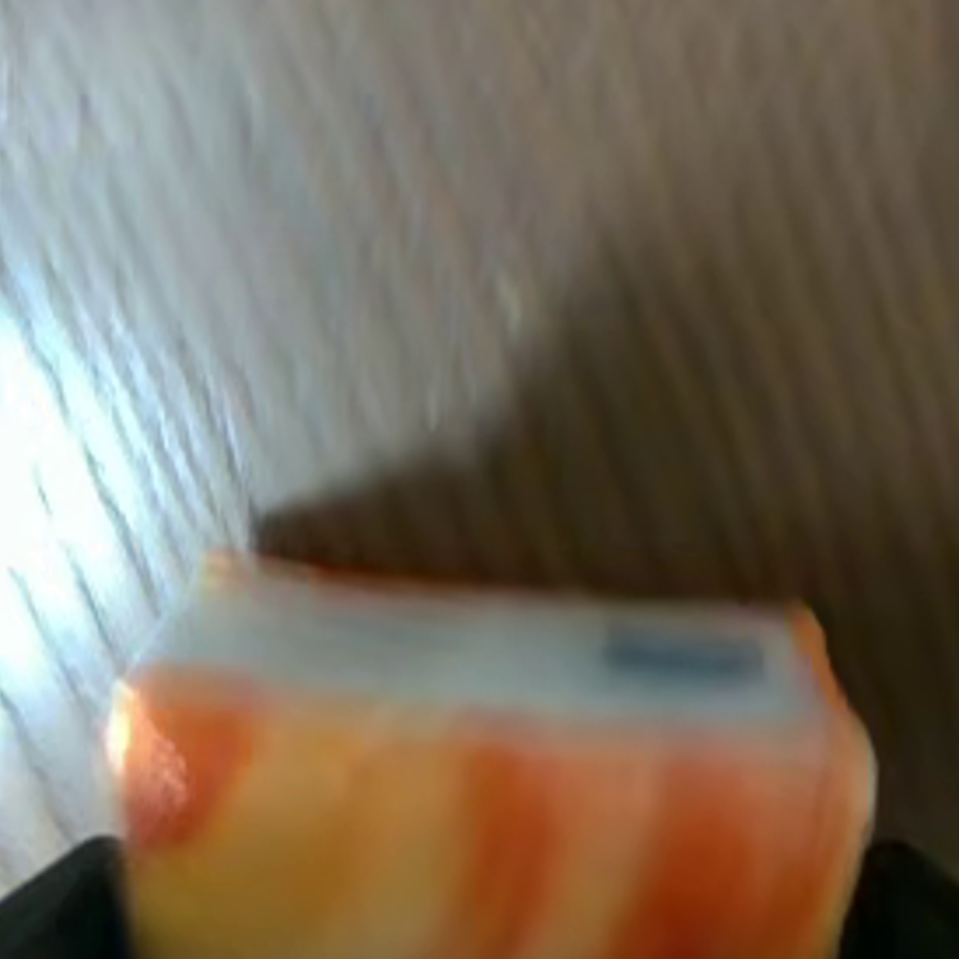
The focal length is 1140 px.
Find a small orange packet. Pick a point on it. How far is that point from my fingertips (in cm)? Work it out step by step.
Where the fingertips would meet: at (471, 905), depth ≈ 9.5 cm
Small orange packet: at (495, 803), depth ≈ 7.7 cm
Forward = object depth - fingertip depth = 7.7 - 9.5 = -1.8 cm
Right of the fingertips ≈ 0.2 cm
Down from the fingertips ≈ -1.3 cm
Distance = √(forward² + right² + down²) = √((-1.8)² + 0.2² + (-1.3)²) = 2.2 cm
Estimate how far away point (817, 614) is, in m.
0.098
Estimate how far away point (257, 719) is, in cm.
7.8
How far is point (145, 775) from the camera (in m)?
0.078
